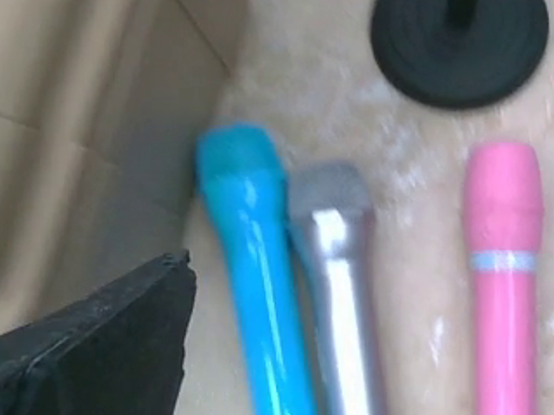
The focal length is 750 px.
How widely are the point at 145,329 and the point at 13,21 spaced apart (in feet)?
0.526

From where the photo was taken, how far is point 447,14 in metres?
0.421

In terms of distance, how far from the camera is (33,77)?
0.258 metres

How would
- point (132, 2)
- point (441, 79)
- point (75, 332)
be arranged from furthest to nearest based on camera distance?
1. point (441, 79)
2. point (132, 2)
3. point (75, 332)

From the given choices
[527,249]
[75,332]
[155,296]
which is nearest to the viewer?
[75,332]

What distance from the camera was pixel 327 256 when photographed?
0.394 meters

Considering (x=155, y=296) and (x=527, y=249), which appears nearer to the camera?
(x=155, y=296)

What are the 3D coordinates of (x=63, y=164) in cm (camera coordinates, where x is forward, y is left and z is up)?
(26.8, 7.0, 1.5)

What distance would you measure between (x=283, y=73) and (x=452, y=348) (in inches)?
7.54

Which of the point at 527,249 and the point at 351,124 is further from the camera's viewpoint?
the point at 351,124

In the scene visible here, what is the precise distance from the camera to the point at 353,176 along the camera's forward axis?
0.404 meters

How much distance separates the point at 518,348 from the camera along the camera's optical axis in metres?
0.378

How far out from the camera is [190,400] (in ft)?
1.435

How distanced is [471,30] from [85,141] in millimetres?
248

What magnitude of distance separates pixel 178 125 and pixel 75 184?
13.0 centimetres

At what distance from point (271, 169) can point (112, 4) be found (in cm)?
15.5

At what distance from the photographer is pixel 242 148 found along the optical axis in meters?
0.411

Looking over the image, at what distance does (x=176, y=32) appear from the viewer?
359 mm

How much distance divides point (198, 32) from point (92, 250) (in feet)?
0.475

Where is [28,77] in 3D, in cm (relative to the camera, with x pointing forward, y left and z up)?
(25.7, 7.8, 4.2)

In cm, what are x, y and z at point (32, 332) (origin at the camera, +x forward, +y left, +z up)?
(10.9, 3.2, -1.6)

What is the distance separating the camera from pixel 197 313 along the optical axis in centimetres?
44.4

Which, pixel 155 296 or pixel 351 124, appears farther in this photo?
pixel 351 124
